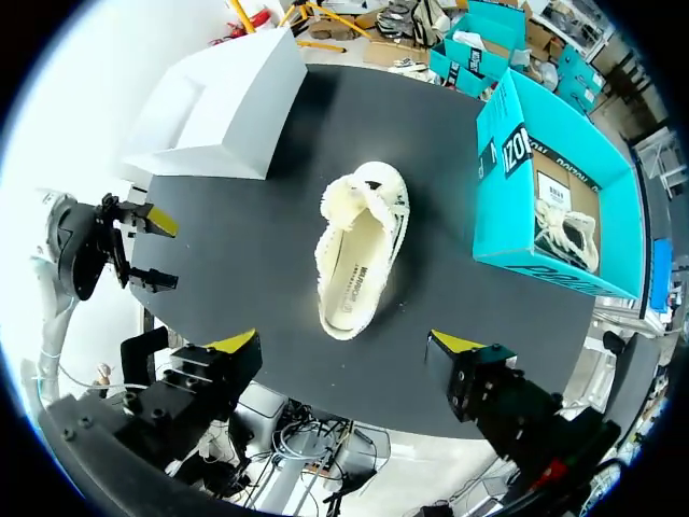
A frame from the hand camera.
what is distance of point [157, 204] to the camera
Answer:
0.424 m
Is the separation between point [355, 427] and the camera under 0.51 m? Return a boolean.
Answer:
false
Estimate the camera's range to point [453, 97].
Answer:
0.342 m
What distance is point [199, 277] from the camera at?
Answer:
0.391 m
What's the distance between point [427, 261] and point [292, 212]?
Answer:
0.235 m
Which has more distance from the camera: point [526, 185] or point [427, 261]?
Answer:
point [427, 261]
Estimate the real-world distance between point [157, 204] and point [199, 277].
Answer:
0.260 m
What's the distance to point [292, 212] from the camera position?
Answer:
0.370 m
